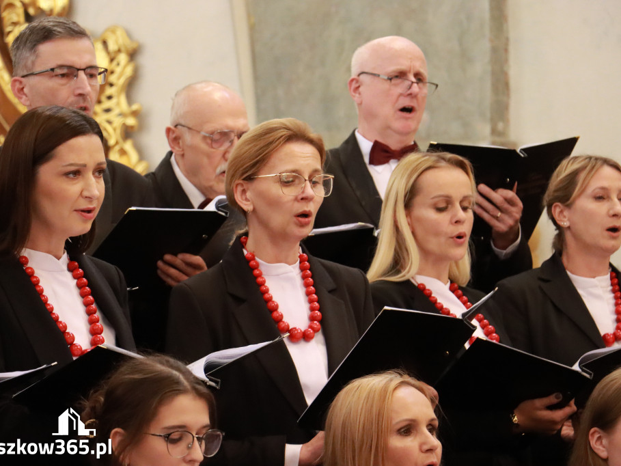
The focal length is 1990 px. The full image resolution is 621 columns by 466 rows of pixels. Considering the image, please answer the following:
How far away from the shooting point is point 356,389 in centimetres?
479

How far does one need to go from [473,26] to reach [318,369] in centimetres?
438

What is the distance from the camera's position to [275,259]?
18.5 feet

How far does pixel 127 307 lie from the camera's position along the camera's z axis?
552 cm

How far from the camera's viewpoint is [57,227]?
16.6 feet

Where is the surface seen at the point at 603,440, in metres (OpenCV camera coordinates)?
(0.80, 0.57, 5.45)

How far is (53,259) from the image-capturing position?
513 cm

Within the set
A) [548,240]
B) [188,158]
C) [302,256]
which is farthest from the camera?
[548,240]

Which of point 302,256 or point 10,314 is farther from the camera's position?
point 302,256

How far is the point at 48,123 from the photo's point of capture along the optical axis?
505 centimetres

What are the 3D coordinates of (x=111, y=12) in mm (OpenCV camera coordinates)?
(-1075, -1191, 10766)

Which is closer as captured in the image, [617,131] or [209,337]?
[209,337]

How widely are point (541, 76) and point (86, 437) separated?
19.2 feet

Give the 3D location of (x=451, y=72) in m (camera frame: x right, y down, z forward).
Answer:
(0.67, -0.76, 9.45)

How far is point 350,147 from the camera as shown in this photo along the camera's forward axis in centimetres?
800

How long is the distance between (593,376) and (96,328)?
4.91 ft

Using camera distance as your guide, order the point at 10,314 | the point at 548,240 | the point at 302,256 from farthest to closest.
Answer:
1. the point at 548,240
2. the point at 302,256
3. the point at 10,314

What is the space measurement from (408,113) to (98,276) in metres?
3.03

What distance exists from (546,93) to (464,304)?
143 inches

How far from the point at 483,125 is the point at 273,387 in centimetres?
445

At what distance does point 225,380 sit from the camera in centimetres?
515

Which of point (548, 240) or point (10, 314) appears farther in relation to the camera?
point (548, 240)

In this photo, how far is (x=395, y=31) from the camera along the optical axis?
966 cm
